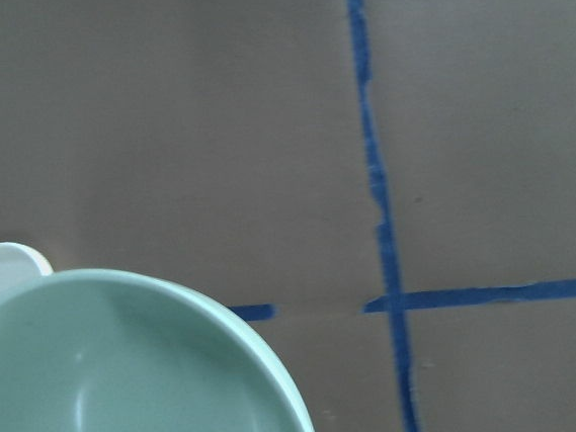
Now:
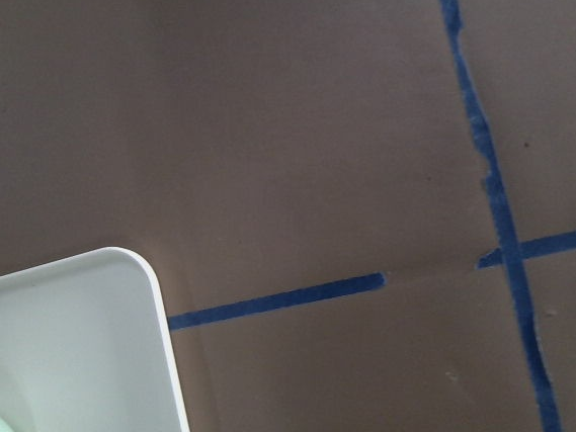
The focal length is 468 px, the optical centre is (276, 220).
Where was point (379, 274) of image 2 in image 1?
[270, 306]
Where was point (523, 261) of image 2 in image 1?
[406, 311]
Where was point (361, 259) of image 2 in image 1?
[255, 293]
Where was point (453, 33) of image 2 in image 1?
[361, 82]
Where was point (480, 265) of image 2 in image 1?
[365, 310]
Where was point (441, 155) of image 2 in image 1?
[340, 199]
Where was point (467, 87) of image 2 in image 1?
[369, 136]
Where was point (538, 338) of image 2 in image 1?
[412, 388]
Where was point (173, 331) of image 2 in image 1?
hidden
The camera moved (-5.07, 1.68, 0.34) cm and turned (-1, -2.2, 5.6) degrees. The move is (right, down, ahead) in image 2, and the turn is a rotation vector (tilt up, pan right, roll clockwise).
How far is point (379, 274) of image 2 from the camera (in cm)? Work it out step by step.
Match in image 1: (270, 306)
Lens distortion: small
Corrected for the turn = (270, 306) rotated by (1, 2.2, -5.6) degrees = (296, 297)
Disparity in x = 296 - 379 = -83 px
Pixels from centre = 296 - 276 = 20 px
Depth = (focal length × move right - pixels from centre × move ahead) / disparity = (468 × (-5.07) - 20 × 0.34) / (-83) = (-2372.76 - 6.8) / (-83) = -2379.56 / (-83) = 28.7 cm
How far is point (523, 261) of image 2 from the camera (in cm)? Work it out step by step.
Match in image 1: (406, 311)
Lens distortion: small
Corrected for the turn = (406, 311) rotated by (1, 2.2, -5.6) degrees = (433, 289)
Disparity in x = 433 - 523 = -90 px
Pixels from centre = 433 - 276 = 157 px
Depth = (focal length × move right - pixels from centre × move ahead) / disparity = (468 × (-5.07) - 157 × 0.34) / (-90) = (-2372.76 - 53.38) / (-90) = -2426.14 / (-90) = 27.0 cm
